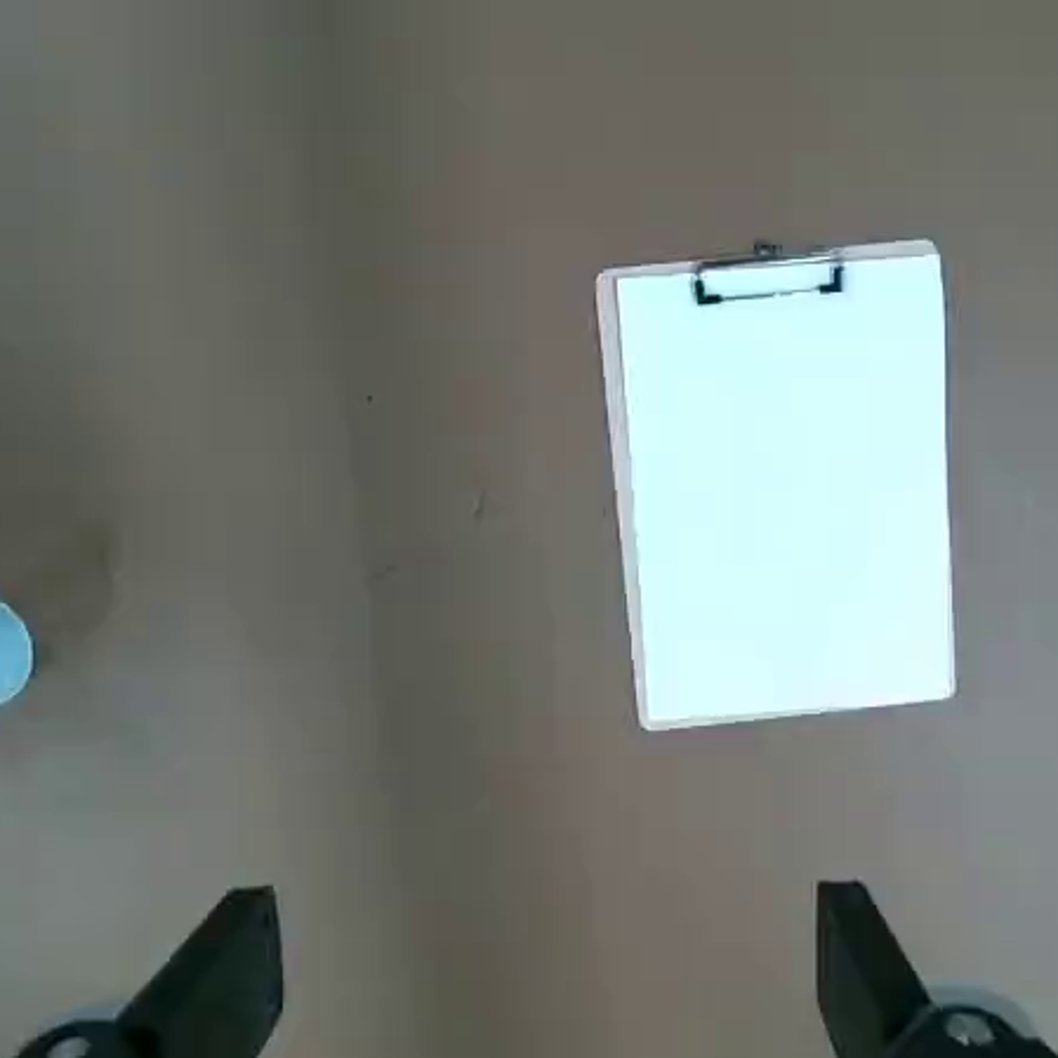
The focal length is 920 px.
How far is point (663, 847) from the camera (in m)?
0.645
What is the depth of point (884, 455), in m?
0.607
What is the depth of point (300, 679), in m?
0.620
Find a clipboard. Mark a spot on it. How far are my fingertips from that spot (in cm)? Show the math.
Where the fingertips would meet: at (556, 889), depth ≈ 15.6 cm
Clipboard: at (781, 484), depth ≈ 60.8 cm
Forward = object depth − fingertip depth = 60.8 − 15.6 = 45.2 cm
Right of the fingertips ≈ 12.5 cm
Down from the fingertips ≈ -11.1 cm
Distance = √(forward² + right² + down²) = √(45.2² + 12.5² + (-11.1)²) = 48.2 cm
